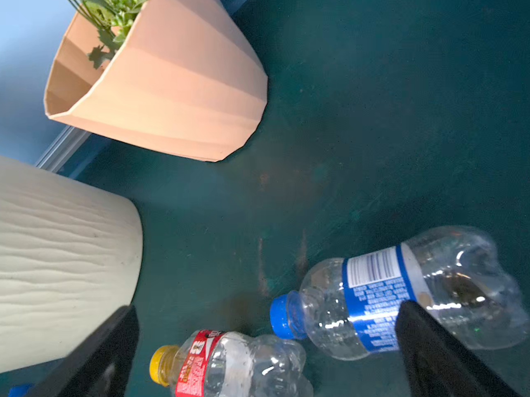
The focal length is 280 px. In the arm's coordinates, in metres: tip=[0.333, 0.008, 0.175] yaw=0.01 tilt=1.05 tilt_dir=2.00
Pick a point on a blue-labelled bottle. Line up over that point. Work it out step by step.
Blue-labelled bottle: pixel (396, 292)
Spot straight below the gripper: (352, 309)
Offset right in the image ≈ 0.027 m
Offset up in the image ≈ 0.009 m
Image right, in the arm's axes = (cos(yaw), sin(yaw)) = (cos(0.01), sin(0.01)) = (1.000, 0.010)
Image up, in the arm's axes = (-sin(yaw), cos(yaw)) = (-0.010, 1.000)
Move = offset right * image right + offset up * image up = 0.027 * (1.000, 0.010) + 0.009 * (-0.010, 1.000) = (0.027, 0.009) m
Target = tip + move = (0.333, 0.008) + (0.027, 0.009) = (0.360, 0.017) m
Distance to move = sqrt(0.027^2 + 0.009^2) = 0.028 m
Already lined up (within 0.02 m)? 0.028 >= 0.02, so no
